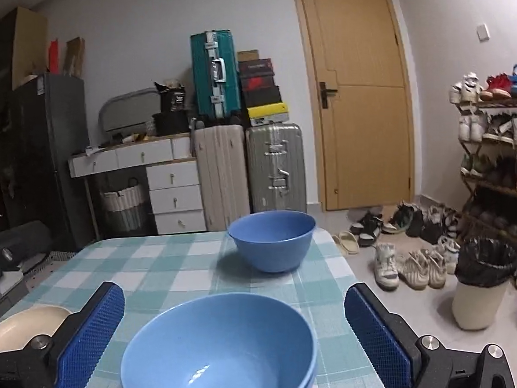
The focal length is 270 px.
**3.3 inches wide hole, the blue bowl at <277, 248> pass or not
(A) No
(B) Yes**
A

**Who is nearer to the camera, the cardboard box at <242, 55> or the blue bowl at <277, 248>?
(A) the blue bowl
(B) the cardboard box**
A

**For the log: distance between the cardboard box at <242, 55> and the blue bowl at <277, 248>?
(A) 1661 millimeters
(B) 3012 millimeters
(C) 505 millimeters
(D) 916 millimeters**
A

